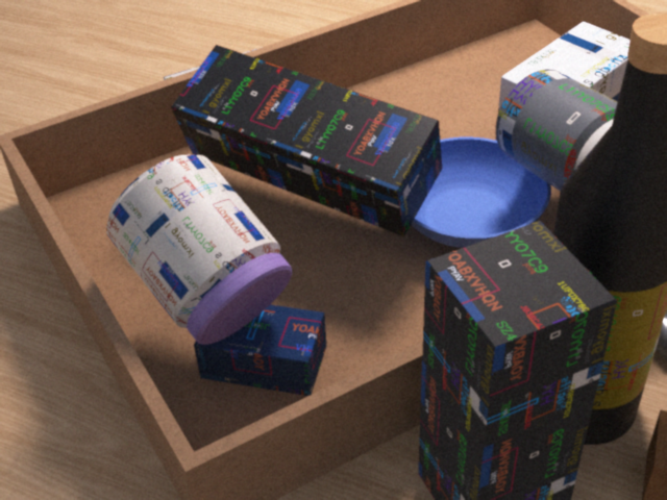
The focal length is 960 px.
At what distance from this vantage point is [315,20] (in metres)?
1.099

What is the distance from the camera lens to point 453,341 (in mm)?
514

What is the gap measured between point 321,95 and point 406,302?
0.586 feet

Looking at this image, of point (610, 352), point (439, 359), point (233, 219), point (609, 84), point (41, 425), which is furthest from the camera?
point (609, 84)

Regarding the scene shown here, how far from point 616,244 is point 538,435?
0.381ft

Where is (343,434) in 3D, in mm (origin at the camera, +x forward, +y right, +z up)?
(637, 7, -122)

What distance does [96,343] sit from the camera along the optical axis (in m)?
0.744

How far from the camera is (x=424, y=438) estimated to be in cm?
61.2

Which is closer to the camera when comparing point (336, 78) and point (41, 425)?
point (41, 425)

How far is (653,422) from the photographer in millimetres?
674

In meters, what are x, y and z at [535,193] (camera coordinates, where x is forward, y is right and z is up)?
(0.821, 0.172, 0.048)

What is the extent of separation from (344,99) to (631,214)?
11.68 inches

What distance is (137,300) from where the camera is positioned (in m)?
0.778

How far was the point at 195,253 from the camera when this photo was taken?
62.8cm

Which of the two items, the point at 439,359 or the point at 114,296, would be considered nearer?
the point at 439,359

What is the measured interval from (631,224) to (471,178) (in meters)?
0.334

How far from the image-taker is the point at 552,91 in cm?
75.6
